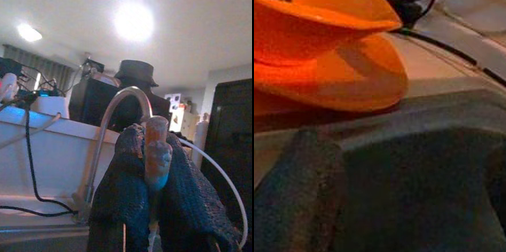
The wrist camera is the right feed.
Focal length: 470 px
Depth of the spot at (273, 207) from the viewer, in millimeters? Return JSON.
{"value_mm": 71}
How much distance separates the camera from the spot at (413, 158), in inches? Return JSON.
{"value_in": 13.4}
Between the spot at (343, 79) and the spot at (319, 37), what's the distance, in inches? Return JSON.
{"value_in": 2.4}
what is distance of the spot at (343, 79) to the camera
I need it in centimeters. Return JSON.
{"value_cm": 33.8}
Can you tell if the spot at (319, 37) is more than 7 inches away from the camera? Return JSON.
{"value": true}
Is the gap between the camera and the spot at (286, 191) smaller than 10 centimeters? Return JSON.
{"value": true}
